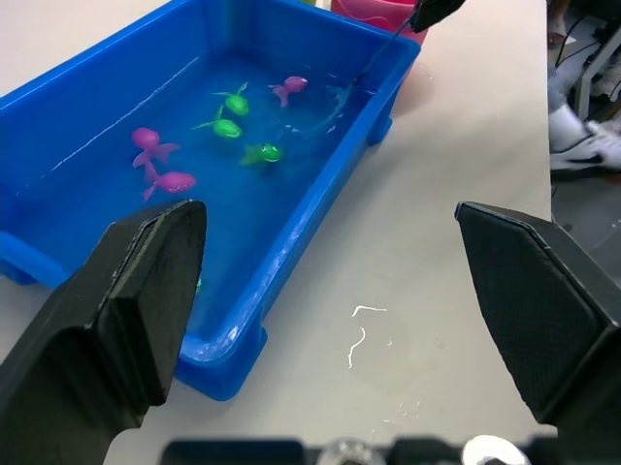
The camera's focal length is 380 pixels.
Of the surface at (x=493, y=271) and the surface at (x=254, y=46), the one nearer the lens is the surface at (x=493, y=271).
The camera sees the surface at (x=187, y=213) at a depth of 0.081 metres.
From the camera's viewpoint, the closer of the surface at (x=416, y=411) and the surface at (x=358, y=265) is the surface at (x=416, y=411).
